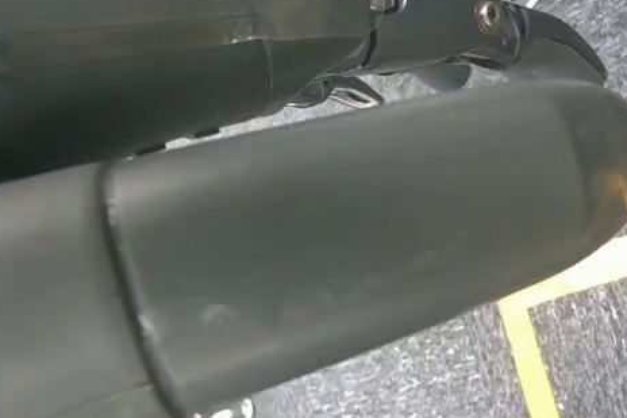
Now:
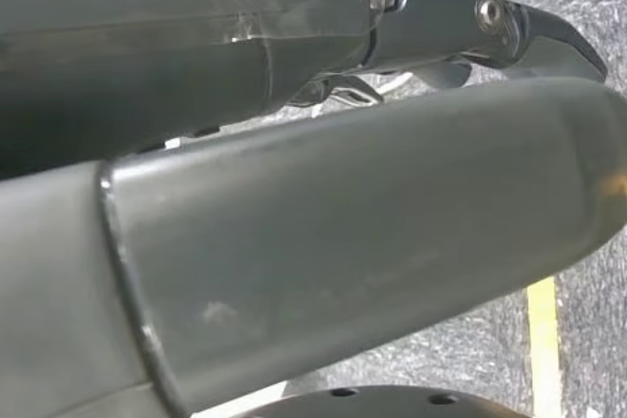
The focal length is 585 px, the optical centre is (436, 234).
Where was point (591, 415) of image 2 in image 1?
out of view
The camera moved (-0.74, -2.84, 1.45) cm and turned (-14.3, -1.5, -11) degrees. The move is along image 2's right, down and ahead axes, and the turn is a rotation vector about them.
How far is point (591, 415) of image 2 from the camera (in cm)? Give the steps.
Same point in image 1: out of view, so can't triangulate
Estimated depth ≈ 67.7 cm
